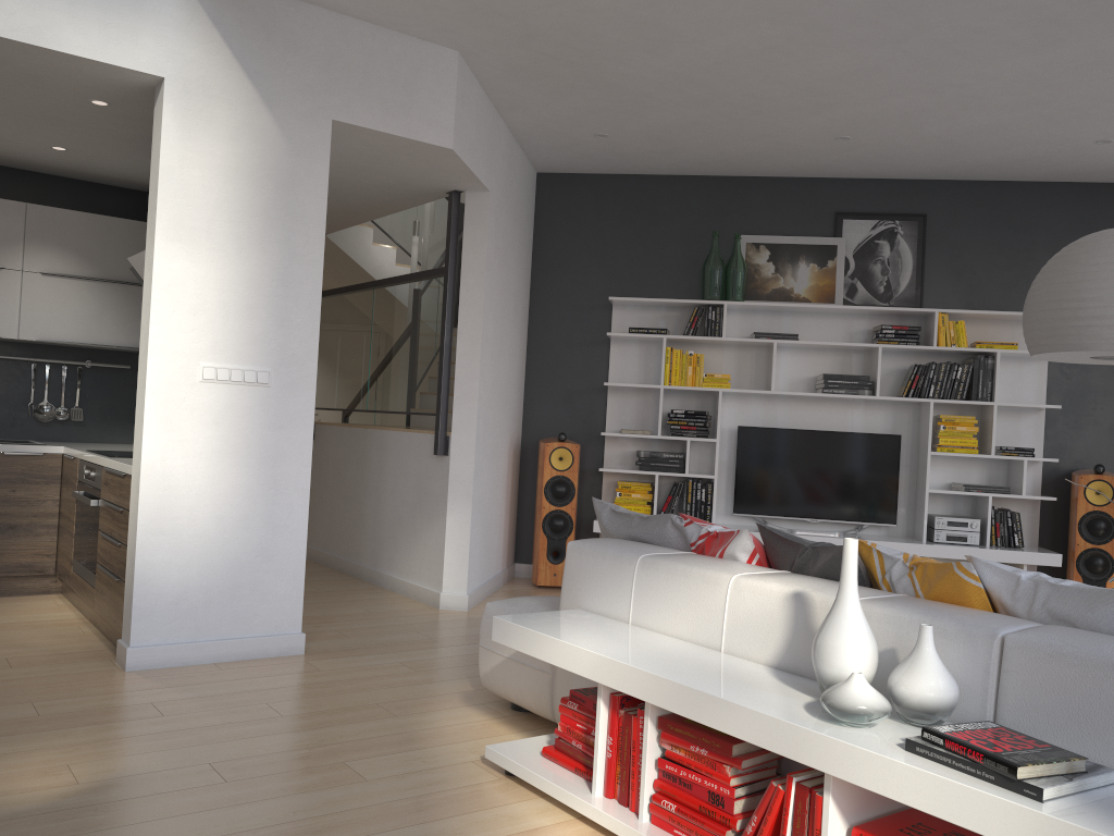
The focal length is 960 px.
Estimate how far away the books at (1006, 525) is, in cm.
644.7
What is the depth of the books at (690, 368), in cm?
680.1
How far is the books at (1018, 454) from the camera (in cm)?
642.9
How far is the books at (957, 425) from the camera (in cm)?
655.2
